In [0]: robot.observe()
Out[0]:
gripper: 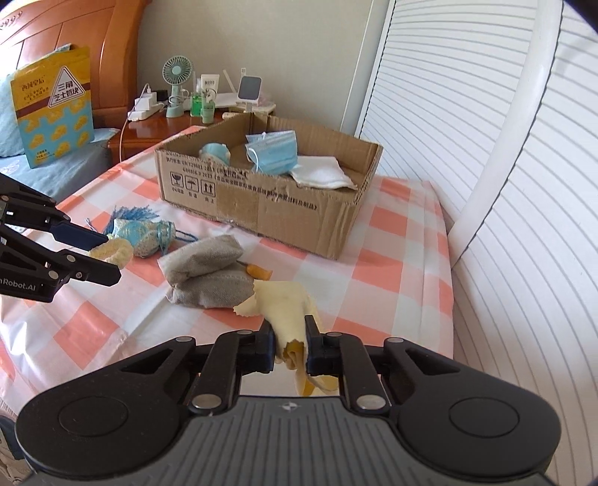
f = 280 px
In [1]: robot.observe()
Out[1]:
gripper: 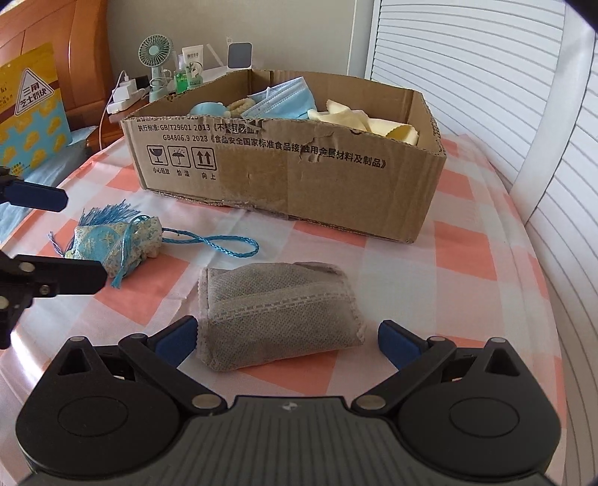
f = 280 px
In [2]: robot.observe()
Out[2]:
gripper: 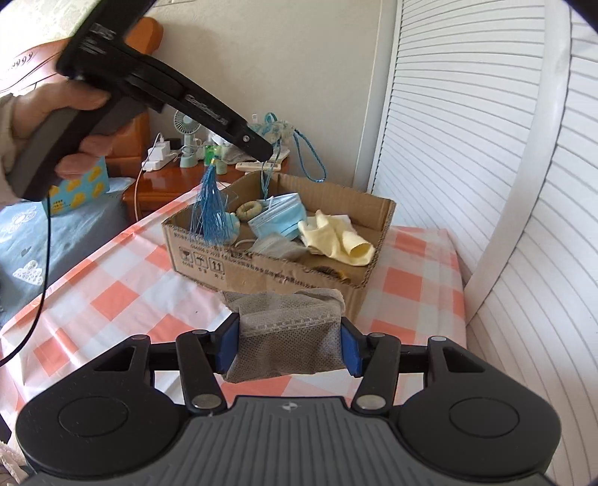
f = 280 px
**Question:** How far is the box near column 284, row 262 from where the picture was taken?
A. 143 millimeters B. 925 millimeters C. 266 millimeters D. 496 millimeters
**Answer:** C

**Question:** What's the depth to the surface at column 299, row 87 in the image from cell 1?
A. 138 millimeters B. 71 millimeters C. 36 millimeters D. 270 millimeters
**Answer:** D

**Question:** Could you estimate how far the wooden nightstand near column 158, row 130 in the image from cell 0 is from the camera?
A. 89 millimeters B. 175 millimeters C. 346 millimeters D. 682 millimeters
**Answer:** D

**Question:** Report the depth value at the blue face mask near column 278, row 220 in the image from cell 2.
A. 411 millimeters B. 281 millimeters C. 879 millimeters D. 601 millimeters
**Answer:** A

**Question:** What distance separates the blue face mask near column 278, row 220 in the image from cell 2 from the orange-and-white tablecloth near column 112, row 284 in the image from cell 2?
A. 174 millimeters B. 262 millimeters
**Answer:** B

